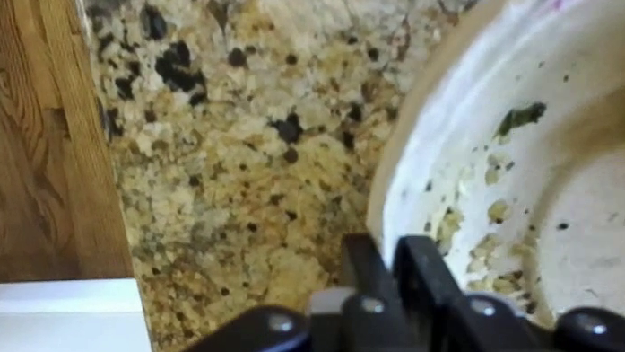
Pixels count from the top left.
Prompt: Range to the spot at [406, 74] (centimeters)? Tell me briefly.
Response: Seen from the camera, the spot at [406, 74] lies at a depth of 23.9cm.

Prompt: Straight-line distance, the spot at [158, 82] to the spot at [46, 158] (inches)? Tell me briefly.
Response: Between the spot at [158, 82] and the spot at [46, 158], the distance is 49.7in.

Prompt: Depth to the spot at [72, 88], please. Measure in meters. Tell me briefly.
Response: Along the camera's viewing axis, the spot at [72, 88] is 1.349m out.

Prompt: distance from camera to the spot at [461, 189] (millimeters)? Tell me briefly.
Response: The spot at [461, 189] lies at roughly 197mm from the camera.

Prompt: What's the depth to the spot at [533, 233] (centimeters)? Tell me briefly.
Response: The spot at [533, 233] appears at a camera distance of 21.1cm.

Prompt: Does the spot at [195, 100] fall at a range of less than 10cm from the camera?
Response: Nope.

